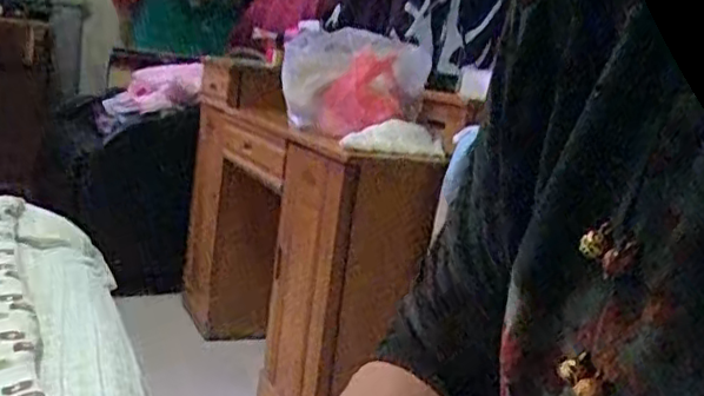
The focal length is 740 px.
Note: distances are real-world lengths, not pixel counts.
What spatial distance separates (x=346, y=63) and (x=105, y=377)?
0.951m

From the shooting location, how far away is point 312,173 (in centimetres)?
132.3

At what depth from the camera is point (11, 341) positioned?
1.662ft

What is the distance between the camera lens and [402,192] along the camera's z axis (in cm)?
127.2

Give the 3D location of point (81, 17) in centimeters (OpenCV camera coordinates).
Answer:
(-97.1, -65.0, 266.6)

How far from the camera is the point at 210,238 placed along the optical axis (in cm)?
180.5

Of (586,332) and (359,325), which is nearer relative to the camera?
(586,332)

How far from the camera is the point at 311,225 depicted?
1.358 m

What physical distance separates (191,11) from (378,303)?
1.338m

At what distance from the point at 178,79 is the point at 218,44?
0.388 metres

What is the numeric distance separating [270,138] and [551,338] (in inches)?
57.19

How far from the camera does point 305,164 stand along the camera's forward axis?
4.363 feet

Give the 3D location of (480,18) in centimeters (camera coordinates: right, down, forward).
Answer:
(24.6, -34.3, 141.6)

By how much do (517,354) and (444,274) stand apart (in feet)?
0.303

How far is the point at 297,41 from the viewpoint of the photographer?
136.8 cm

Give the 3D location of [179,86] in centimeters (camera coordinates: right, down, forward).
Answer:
(-46.9, -30.3, 201.8)

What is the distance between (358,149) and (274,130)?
533 millimetres

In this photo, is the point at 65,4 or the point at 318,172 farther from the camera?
the point at 65,4

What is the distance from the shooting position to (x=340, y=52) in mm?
1374

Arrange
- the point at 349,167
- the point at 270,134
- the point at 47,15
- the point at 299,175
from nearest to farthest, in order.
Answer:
the point at 349,167 < the point at 299,175 < the point at 270,134 < the point at 47,15

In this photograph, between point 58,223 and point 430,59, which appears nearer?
point 58,223

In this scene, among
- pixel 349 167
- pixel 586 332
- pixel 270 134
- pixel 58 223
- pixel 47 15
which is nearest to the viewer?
pixel 586 332

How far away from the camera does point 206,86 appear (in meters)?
2.083
